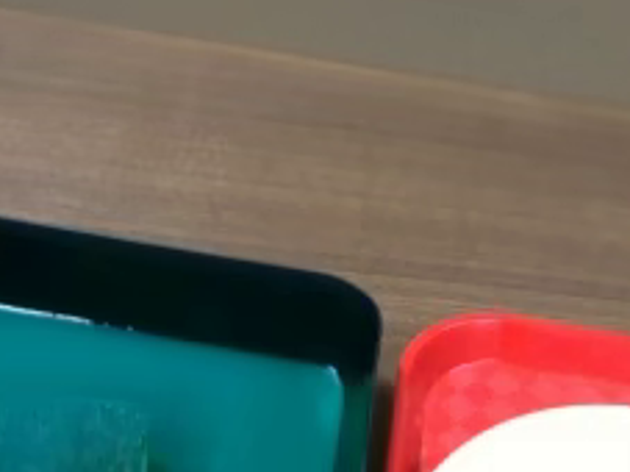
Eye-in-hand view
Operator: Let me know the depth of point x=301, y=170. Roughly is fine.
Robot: About 491 mm.
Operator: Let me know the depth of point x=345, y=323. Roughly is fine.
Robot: About 347 mm.
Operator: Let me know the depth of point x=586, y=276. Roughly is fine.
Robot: About 439 mm.
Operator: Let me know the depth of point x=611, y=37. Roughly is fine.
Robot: About 584 mm.
